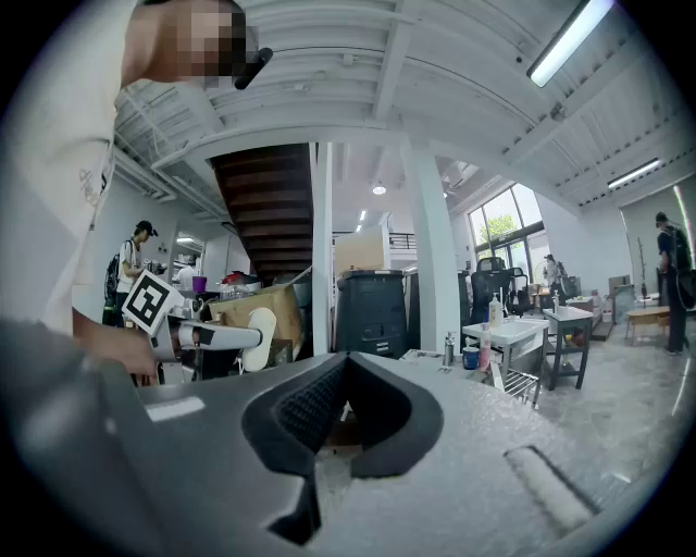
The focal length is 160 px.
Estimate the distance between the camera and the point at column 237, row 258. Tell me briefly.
Its depth is about 2.93 metres.

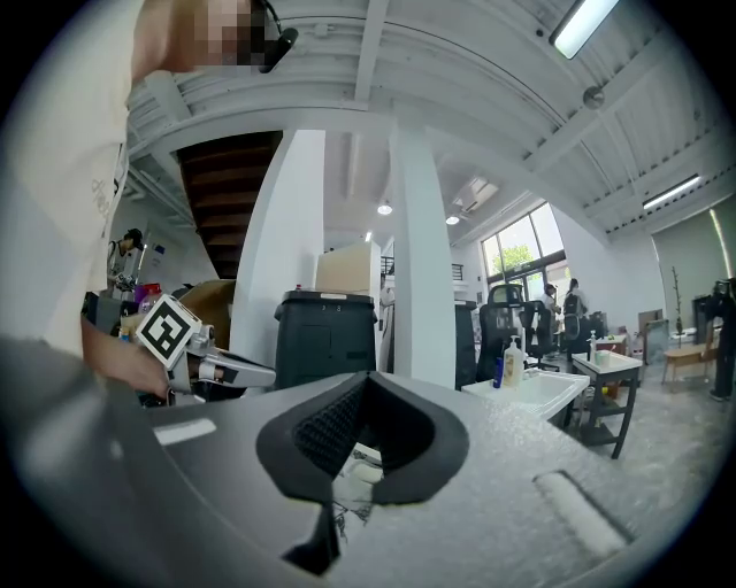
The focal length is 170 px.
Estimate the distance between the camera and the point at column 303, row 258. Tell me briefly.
Its depth is about 1.92 metres.

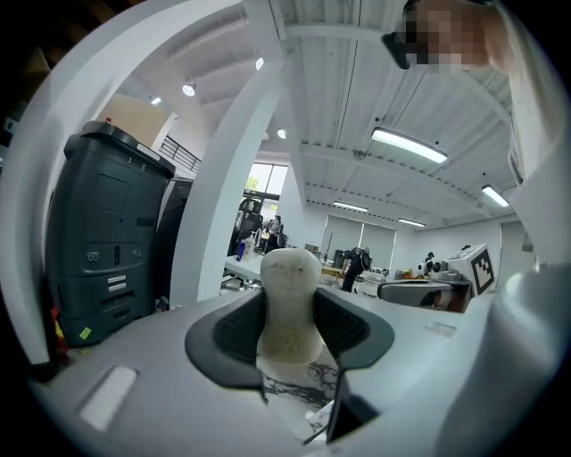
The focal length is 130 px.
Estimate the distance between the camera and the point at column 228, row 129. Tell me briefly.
Its depth is about 0.67 metres.

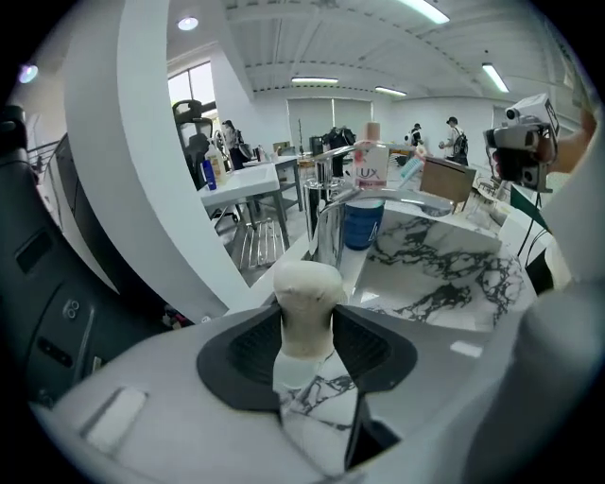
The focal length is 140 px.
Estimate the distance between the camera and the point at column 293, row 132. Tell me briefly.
Its depth is about 4.01 metres.

